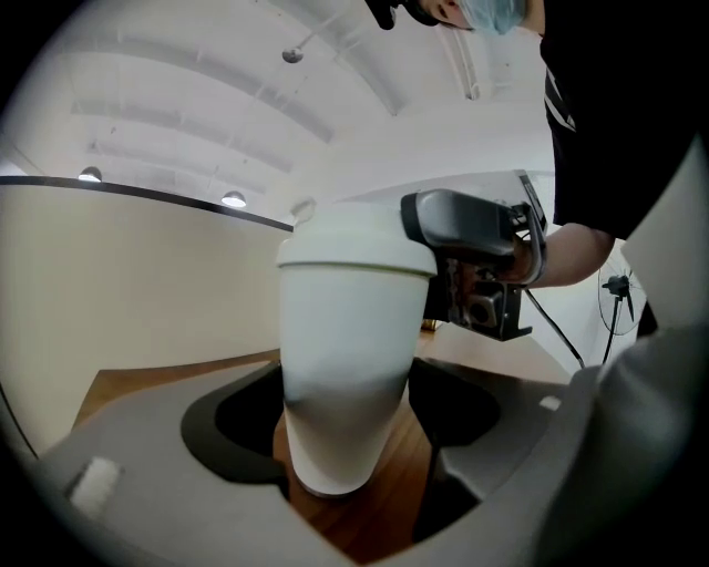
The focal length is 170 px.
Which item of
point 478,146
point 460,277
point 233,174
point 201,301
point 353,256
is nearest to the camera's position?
point 353,256

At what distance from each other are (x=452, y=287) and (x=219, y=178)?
5563 mm

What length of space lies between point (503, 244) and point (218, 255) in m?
0.35

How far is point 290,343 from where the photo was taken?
0.07 m

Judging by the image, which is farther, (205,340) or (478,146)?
(478,146)

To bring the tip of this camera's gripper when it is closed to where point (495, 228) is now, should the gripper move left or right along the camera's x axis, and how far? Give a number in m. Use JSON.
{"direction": "right", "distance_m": 0.060}

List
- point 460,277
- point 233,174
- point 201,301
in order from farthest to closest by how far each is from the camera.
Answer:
point 233,174 → point 201,301 → point 460,277

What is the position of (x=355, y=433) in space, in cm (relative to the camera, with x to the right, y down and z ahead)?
(0.1, 7.6, 6.7)

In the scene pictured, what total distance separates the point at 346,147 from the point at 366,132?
498mm

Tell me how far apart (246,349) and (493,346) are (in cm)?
66.8

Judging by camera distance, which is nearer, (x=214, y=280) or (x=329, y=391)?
(x=329, y=391)

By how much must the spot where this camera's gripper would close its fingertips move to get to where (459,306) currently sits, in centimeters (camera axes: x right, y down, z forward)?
(9.9, -2.9, 4.1)

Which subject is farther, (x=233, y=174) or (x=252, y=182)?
(x=252, y=182)

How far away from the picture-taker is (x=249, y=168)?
335.4cm

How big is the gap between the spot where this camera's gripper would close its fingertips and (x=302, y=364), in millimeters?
57

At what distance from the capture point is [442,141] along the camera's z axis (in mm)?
1666

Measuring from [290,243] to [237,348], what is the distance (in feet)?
1.07

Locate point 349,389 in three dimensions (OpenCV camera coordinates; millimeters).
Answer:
(-1, 44, 62)

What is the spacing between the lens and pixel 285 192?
411.1 cm

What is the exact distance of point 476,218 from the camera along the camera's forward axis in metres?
0.06

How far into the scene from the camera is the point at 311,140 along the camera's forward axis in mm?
2876

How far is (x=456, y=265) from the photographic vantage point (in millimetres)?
148

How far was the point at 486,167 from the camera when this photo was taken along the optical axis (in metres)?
1.35

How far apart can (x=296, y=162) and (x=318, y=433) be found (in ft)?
15.84

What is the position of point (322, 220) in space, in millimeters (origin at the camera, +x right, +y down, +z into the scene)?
(-11, -22, 59)

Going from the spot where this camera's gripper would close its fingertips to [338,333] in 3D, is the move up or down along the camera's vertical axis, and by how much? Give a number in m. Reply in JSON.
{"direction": "up", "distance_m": 0.035}

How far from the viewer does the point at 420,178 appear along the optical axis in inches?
74.60
